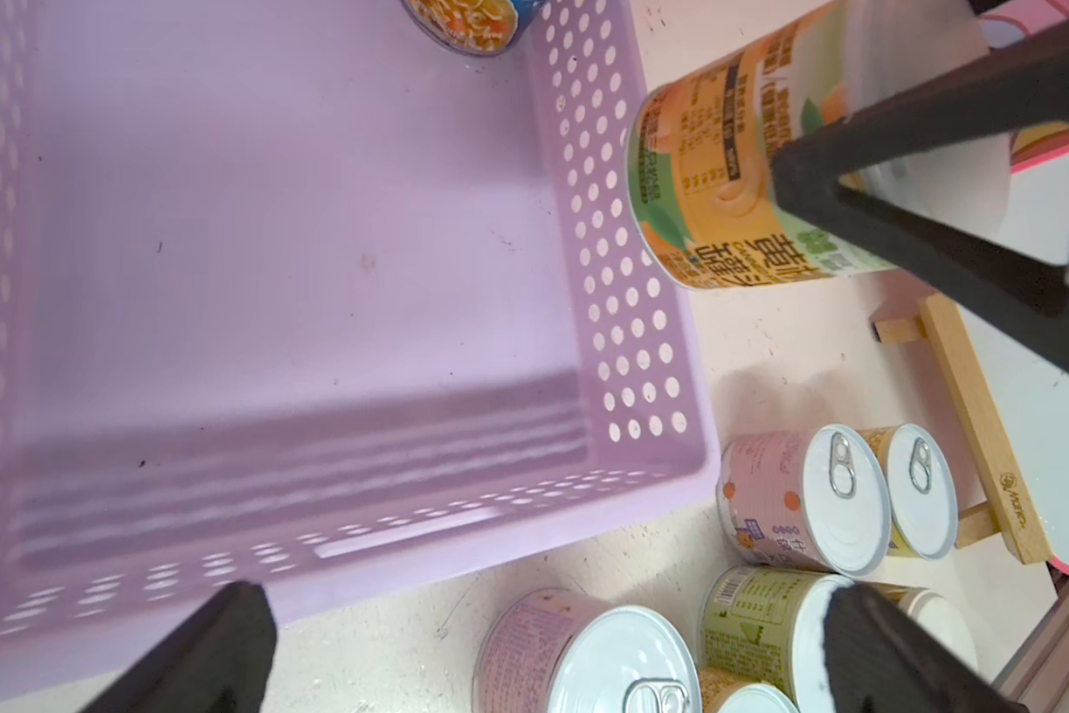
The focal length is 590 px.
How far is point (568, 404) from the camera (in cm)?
31.3
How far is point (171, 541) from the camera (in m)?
0.212
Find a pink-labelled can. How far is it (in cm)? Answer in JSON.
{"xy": [586, 685], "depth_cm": 21.8}
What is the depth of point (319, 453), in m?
0.244
